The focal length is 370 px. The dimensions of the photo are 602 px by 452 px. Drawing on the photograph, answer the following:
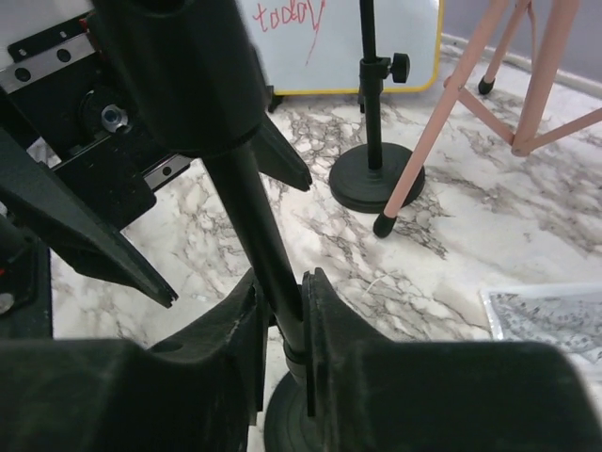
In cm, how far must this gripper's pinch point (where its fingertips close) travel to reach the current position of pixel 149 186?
11.7

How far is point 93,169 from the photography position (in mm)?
192

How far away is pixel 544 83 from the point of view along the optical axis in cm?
33.0

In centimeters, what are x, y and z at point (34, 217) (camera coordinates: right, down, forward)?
(-12.3, -0.5, 16.6)

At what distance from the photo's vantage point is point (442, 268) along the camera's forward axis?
0.347 m

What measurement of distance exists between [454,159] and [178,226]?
0.348 metres

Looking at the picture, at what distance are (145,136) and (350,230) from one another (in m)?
0.240

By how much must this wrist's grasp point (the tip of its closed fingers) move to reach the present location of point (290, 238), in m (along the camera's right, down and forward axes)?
(-0.009, -0.009, 0.258)

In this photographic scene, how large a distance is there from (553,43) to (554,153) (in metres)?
0.154

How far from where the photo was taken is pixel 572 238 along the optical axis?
341mm

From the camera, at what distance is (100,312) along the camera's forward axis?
389 millimetres

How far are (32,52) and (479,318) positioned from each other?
1.132 ft

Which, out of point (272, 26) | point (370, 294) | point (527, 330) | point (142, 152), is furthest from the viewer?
point (272, 26)

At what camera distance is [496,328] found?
0.297m

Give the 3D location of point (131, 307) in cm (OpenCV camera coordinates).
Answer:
(-18.2, 8.3, 38.6)

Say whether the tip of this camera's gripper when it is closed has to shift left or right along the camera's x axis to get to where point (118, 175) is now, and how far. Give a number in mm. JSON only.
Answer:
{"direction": "left", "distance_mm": 97}

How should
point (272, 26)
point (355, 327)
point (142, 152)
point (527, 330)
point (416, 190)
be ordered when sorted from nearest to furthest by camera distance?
point (355, 327)
point (142, 152)
point (527, 330)
point (416, 190)
point (272, 26)

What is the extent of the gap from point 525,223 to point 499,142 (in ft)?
0.440

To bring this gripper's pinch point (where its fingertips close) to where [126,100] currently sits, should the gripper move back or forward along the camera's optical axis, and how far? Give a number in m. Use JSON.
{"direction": "forward", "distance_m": 0.050}

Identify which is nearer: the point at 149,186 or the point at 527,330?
the point at 149,186

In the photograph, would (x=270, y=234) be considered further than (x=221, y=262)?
No

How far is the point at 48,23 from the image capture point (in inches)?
6.73

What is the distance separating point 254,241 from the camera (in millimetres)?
102

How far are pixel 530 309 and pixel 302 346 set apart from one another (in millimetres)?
244

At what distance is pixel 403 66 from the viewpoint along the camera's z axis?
323mm

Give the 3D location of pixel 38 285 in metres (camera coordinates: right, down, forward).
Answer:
(-0.314, 0.067, 0.430)

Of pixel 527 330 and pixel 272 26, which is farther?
pixel 272 26
